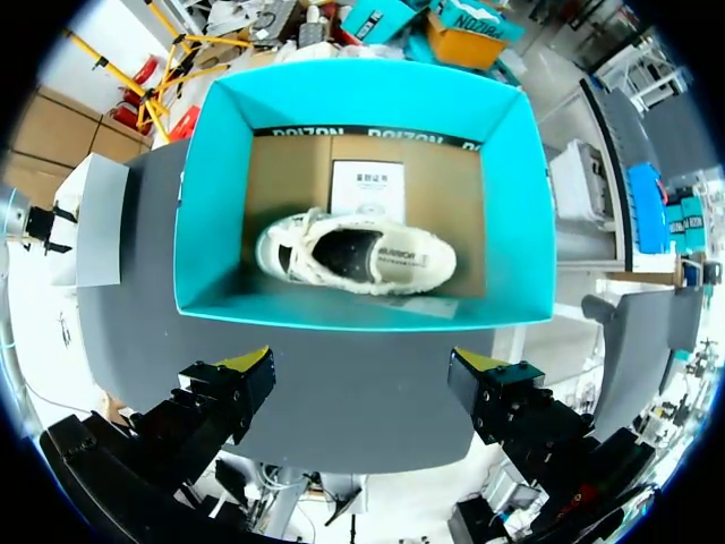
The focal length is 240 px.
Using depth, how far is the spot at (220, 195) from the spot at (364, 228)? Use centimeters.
I get 19.7cm.
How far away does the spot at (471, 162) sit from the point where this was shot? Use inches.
Somewhere near 13.5in.
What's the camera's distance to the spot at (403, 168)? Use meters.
About 0.345m from the camera.
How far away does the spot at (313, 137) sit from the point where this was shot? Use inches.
Close to 13.4in.
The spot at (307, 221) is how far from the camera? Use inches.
10.3in from the camera.
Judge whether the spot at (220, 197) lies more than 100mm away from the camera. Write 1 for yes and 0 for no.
1
